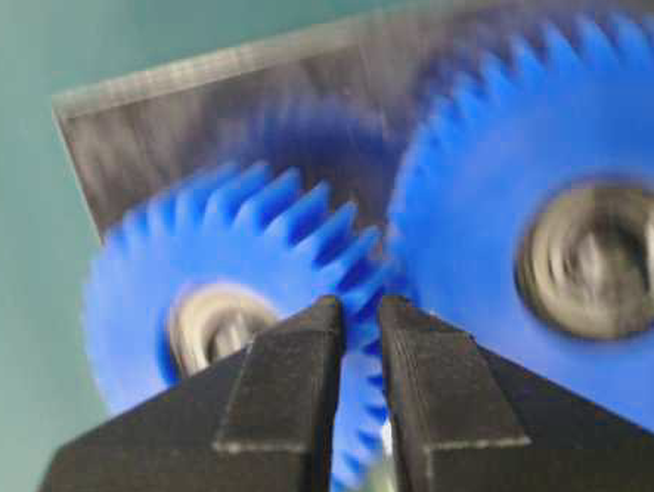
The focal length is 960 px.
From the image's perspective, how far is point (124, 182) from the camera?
0.23m

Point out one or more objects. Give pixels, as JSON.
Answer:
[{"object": "small gear", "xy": [242, 330]}]

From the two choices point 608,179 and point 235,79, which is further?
point 235,79

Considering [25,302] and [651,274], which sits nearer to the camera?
[651,274]

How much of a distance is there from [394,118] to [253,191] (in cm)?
5.7

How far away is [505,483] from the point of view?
3.21 inches

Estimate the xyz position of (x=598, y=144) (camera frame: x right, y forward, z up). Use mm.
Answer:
(48, 171, 18)

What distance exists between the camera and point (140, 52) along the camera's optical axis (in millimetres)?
232

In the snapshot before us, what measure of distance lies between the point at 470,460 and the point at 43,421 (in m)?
0.21

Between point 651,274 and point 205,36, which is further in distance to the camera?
point 205,36

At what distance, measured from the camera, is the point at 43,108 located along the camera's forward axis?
0.24m

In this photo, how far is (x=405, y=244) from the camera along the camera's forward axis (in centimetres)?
18.0

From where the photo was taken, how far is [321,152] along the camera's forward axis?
22.3 cm

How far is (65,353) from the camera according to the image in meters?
0.27

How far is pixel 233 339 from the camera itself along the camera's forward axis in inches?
6.84

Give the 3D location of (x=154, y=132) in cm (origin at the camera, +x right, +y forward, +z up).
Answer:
(-4.0, 22.5, 2.6)

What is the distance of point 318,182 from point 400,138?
22 millimetres

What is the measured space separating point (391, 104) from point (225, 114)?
0.125ft
